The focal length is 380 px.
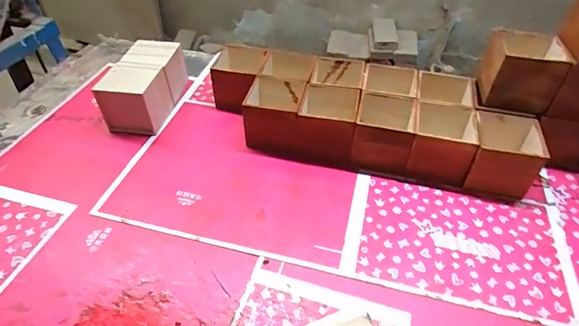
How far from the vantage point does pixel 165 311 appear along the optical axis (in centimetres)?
64.6

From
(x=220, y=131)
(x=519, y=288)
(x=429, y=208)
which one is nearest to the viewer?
(x=519, y=288)

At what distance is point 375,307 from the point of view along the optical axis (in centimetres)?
65.5

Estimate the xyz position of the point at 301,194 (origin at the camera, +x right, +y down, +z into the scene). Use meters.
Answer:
(0.026, 0.067, 0.811)

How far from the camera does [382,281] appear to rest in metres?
0.69

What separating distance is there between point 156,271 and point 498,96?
773 millimetres

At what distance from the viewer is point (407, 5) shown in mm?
1702

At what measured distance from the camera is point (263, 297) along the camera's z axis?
66.7cm

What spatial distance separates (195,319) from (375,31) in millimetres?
1463

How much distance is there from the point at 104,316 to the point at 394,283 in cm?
49.8

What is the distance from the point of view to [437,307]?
25.74 inches

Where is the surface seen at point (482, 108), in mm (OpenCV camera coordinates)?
(422, -119, 838)

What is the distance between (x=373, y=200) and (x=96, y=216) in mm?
572

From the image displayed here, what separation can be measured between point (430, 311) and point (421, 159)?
32.0 cm

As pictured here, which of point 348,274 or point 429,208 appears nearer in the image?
point 348,274

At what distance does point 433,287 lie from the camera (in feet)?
2.23

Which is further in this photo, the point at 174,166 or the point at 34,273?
the point at 174,166

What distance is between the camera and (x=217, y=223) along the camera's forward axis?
2.550 ft

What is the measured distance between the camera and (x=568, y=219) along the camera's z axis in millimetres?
786

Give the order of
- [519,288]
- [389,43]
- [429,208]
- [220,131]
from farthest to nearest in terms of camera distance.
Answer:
[389,43], [220,131], [429,208], [519,288]

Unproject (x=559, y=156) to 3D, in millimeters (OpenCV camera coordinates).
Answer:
(608, -15, 866)

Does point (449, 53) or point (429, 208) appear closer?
point (429, 208)

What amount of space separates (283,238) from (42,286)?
0.43 metres
